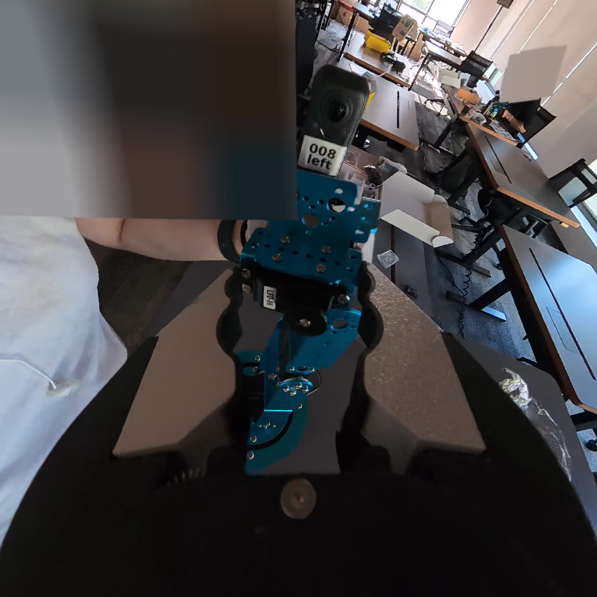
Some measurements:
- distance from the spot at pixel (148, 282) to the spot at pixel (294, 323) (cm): 169
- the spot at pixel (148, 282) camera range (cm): 162
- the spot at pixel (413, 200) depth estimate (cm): 148
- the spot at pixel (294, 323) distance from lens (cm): 14
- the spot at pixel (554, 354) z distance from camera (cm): 133
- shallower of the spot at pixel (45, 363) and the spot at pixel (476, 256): spot at pixel (45, 363)
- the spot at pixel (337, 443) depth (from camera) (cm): 40
